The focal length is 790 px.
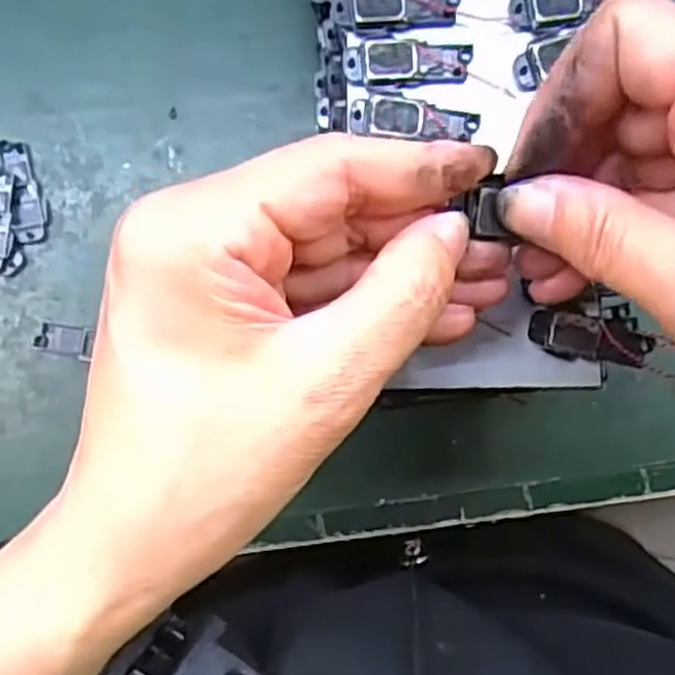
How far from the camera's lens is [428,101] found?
252 mm

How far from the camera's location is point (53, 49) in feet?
1.08

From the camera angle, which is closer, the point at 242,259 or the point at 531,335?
the point at 242,259

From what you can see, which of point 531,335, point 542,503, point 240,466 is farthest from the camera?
point 542,503

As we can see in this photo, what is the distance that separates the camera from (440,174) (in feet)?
0.62

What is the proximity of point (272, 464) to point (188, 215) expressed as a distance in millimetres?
57

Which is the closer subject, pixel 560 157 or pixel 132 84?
pixel 560 157

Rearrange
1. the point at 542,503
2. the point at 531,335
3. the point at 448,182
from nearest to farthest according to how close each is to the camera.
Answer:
1. the point at 448,182
2. the point at 531,335
3. the point at 542,503

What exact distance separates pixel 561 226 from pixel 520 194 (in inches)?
0.53

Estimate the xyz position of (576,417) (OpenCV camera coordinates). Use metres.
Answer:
(0.099, 0.033, 0.321)

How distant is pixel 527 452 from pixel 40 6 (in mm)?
269

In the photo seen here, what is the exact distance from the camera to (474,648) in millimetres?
246

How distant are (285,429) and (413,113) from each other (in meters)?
0.12

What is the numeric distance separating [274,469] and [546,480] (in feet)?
0.58

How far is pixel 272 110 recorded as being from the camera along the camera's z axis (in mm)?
329

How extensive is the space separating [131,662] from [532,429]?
0.18m

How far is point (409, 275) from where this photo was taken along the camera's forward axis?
184mm

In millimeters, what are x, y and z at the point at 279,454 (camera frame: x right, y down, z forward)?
(-13, 26, 173)

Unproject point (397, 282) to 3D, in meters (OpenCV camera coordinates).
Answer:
(0.014, -0.013, 0.184)

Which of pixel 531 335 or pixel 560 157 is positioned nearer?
pixel 560 157

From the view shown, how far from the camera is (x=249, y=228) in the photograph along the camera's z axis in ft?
0.56

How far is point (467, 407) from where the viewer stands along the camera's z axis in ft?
1.04

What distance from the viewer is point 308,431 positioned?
0.17m
